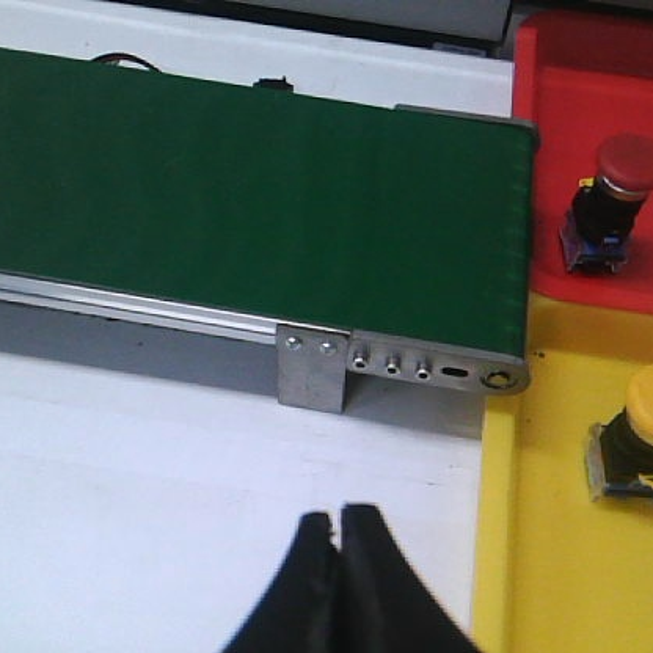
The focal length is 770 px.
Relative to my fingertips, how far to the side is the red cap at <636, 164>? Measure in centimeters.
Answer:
Just about 14.7 cm right.
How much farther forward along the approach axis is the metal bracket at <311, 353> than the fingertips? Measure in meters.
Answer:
The metal bracket at <311, 353> is 0.235 m ahead.
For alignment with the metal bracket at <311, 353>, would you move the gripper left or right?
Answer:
I'd say left.
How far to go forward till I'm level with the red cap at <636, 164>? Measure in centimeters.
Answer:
30.3 cm more.
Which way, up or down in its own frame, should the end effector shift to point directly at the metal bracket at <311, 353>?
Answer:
It's down in the gripper's frame.
